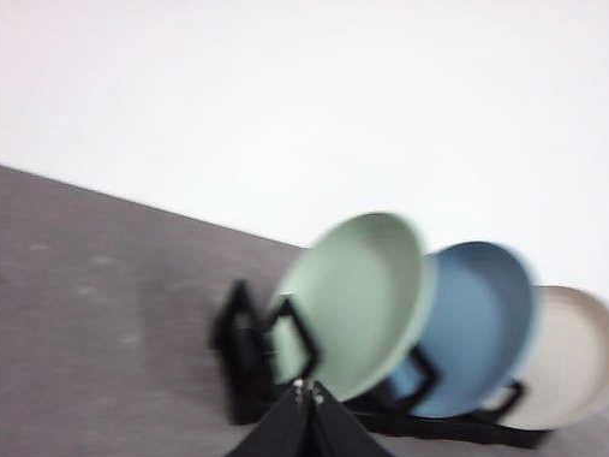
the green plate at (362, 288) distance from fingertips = 0.42m
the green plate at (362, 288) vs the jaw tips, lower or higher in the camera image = higher
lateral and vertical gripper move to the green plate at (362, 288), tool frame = right by 0.05m and down by 0.12m
